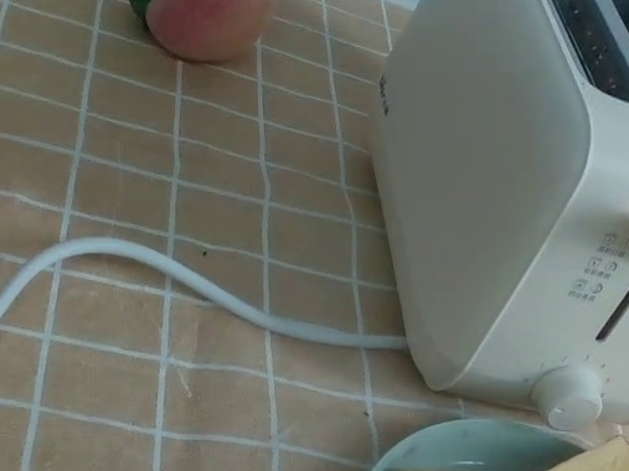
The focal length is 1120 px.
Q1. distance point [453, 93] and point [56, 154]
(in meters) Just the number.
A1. 0.190

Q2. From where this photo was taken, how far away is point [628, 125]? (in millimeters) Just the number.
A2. 435

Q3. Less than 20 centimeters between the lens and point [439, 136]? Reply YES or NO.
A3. NO

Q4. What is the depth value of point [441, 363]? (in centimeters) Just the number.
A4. 49.8

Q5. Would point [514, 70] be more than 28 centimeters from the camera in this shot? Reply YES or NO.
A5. YES

